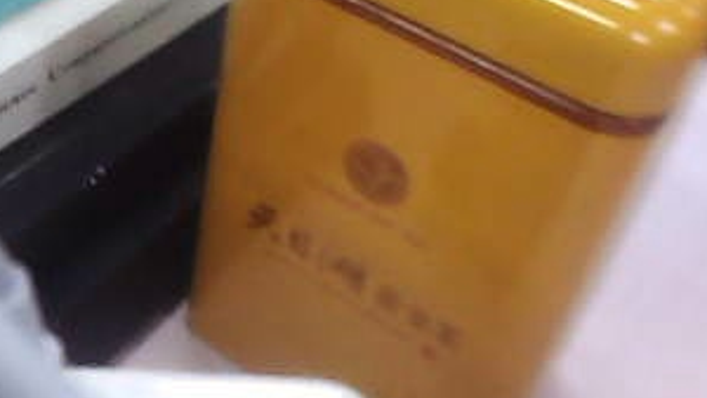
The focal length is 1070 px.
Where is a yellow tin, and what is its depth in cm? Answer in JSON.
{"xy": [479, 8], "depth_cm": 17.0}
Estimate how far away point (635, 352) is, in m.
0.279
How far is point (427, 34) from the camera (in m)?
0.178
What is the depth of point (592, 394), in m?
0.268
